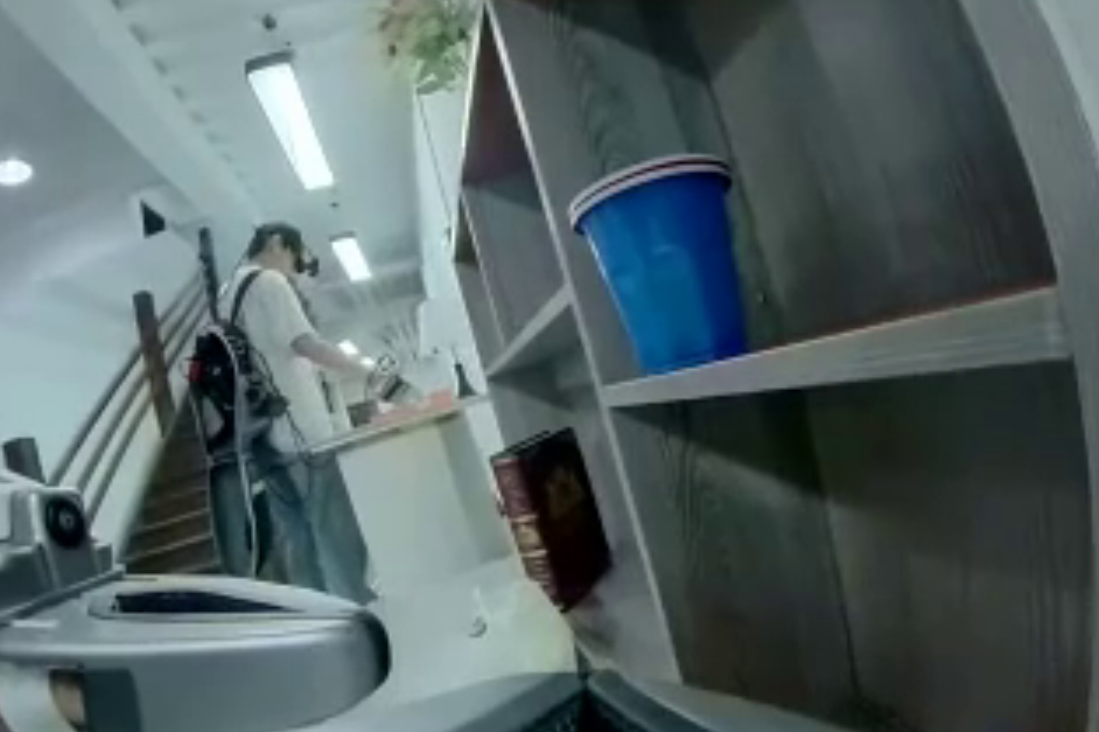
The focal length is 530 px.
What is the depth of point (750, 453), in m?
0.330
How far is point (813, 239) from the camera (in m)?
0.285
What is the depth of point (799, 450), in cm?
34.0
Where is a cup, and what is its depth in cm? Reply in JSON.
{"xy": [666, 260], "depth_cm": 20.8}
